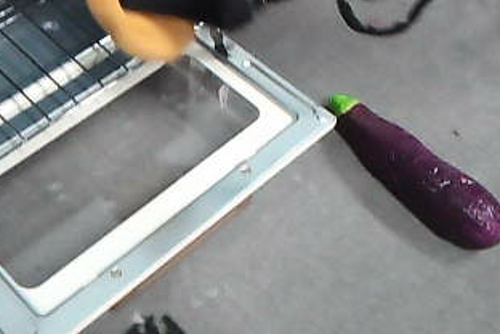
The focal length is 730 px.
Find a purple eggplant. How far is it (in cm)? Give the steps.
Pixel: (451, 201)
Edge pixels: (396, 197), (429, 150)
Apparent size = sqrt((429 - 396)^2 + (197 - 150)^2) = 57 px
Real size: about 4.1 cm
Depth = focal length * real size / apparent size = 730 * 4.1 / 57 = 52.5 cm
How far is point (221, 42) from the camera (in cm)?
56.7
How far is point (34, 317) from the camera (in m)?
0.44
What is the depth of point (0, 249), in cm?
52.2
